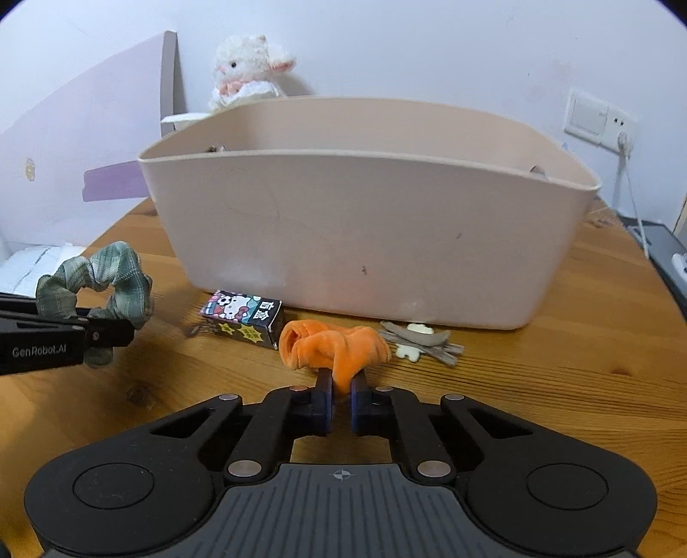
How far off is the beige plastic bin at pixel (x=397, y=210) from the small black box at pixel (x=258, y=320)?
The distance separating the small black box at pixel (x=258, y=320) and the beige plastic bin at pixel (x=397, y=210) is roughly 106mm.
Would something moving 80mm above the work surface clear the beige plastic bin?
No
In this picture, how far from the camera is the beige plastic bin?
Along the camera's viewing axis, the beige plastic bin is 140mm out.
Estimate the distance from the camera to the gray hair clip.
The camera sees the gray hair clip at a depth of 193mm.
